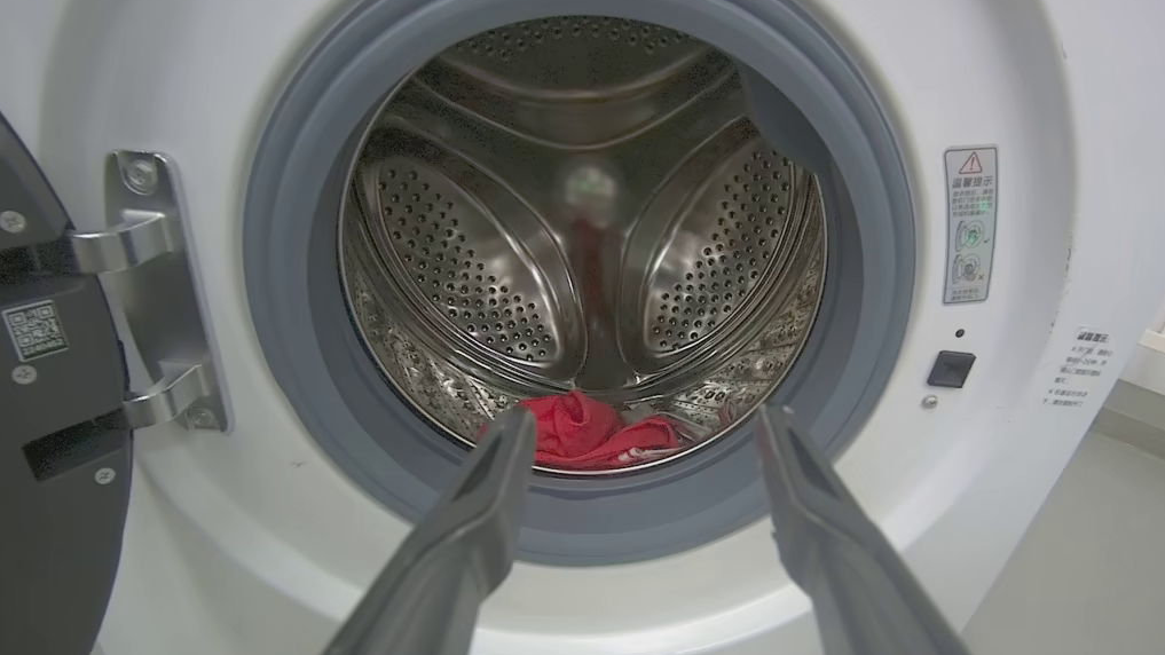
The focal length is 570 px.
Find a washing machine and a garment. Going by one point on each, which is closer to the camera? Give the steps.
Washing machine: at (545, 257), depth ≈ 65.1 cm
Garment: at (585, 436), depth ≈ 43.5 cm
Compare the depths: 43.5 < 65.1
Closer: garment
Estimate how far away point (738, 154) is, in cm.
61.9
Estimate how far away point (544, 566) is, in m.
0.380
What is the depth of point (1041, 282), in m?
0.293
